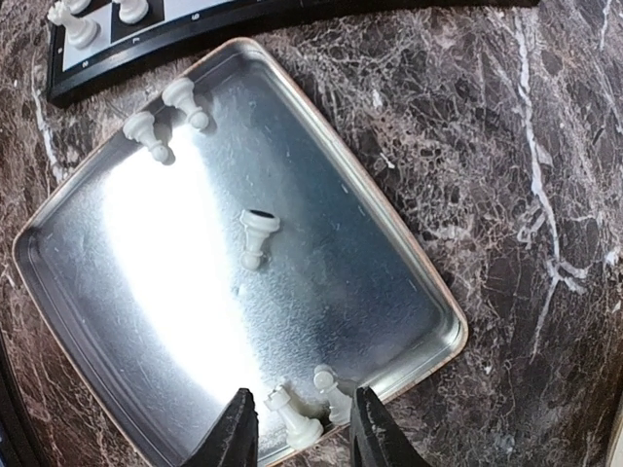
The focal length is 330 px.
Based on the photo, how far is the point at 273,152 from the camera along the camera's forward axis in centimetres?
14.1

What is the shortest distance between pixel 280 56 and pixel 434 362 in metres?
0.152

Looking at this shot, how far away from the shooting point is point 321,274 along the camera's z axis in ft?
0.458

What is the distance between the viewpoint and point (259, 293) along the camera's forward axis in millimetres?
141

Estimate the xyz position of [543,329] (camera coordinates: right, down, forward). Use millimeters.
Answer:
(122, 48, 134)

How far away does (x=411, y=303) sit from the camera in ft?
0.449

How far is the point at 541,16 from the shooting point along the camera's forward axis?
13.3 cm

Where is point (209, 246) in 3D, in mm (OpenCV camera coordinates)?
(-40, 5, 142)

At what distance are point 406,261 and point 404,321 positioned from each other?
2.6cm

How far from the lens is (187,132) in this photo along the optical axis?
143 millimetres

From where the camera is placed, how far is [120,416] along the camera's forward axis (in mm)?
136

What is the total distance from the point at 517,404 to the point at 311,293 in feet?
0.415

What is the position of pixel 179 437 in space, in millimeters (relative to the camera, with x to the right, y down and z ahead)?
(-64, 105, 143)

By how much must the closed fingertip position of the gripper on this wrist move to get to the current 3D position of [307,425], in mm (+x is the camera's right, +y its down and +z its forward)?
(2, 30, 34)

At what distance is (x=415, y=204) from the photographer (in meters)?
0.139

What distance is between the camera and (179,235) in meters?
0.143

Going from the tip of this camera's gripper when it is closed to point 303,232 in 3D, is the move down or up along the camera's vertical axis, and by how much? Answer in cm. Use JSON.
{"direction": "up", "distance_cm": 5.3}

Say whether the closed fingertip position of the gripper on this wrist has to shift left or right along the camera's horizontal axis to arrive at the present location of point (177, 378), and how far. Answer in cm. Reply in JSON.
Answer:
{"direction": "left", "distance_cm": 6.0}

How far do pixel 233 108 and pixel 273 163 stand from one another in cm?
3.3

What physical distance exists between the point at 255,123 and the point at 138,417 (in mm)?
159

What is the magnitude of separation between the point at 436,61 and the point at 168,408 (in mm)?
216

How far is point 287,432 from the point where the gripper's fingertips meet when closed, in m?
0.050
